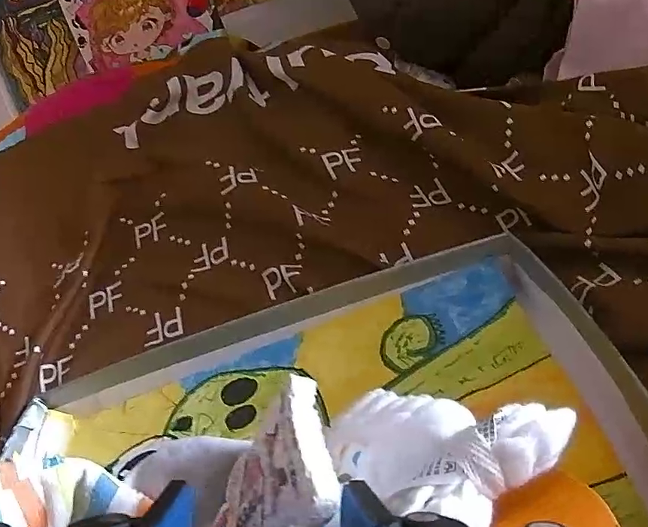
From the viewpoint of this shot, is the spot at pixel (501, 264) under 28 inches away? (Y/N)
Y
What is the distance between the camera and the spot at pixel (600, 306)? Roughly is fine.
10 inches
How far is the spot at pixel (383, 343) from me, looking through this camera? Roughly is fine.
13 inches
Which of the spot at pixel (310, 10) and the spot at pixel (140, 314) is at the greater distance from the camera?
the spot at pixel (310, 10)
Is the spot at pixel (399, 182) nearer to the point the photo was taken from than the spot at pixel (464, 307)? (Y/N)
N
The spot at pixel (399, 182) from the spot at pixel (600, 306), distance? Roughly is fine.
8 inches
